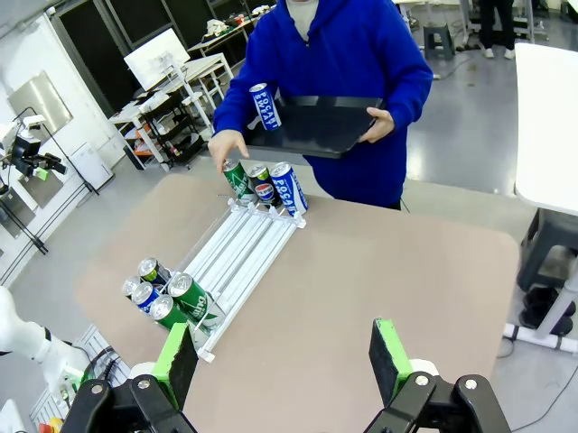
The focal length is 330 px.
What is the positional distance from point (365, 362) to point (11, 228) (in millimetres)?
4535

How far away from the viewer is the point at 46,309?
246.0 centimetres

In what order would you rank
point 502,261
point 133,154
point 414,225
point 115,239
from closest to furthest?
point 502,261
point 414,225
point 115,239
point 133,154

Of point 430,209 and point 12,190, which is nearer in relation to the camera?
point 430,209

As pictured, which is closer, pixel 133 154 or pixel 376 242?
pixel 376 242

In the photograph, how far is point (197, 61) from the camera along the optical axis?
331.0 centimetres

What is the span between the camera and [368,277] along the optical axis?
2.006 feet

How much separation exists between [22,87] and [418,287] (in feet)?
15.12

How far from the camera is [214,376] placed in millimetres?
572

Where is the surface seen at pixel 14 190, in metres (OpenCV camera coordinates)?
(-3.470, -0.437, 3.094)

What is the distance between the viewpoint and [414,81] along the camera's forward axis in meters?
0.69

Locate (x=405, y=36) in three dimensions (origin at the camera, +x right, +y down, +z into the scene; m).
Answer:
(0.271, -0.446, 0.654)

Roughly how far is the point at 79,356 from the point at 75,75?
410.4cm

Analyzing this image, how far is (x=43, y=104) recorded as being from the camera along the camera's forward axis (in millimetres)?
3135

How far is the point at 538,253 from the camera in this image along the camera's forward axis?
3.613 feet

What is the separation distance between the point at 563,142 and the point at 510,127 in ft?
5.79

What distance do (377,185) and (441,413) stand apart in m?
0.97

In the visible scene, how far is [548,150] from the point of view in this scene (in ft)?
2.19

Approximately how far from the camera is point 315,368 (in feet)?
1.72

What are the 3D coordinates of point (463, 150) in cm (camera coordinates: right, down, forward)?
(122.7, -53.2, 206.3)

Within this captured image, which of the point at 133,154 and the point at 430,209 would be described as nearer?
the point at 430,209

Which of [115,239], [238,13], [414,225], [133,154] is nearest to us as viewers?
[414,225]

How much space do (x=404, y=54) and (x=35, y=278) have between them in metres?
4.08
